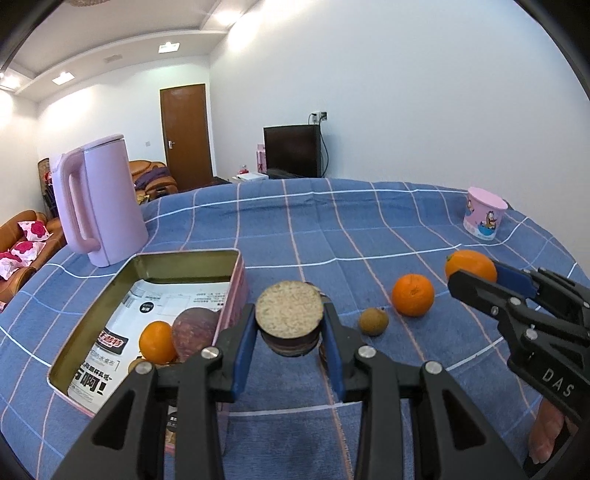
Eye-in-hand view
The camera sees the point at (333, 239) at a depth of 34.5 centimeters.
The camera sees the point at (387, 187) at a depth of 42.1 centimeters.
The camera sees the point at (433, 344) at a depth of 16.6 centimeters.
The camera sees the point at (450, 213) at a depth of 40.9 centimeters.
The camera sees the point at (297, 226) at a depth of 38.3 centimeters.
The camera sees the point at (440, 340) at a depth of 16.8 centimeters.
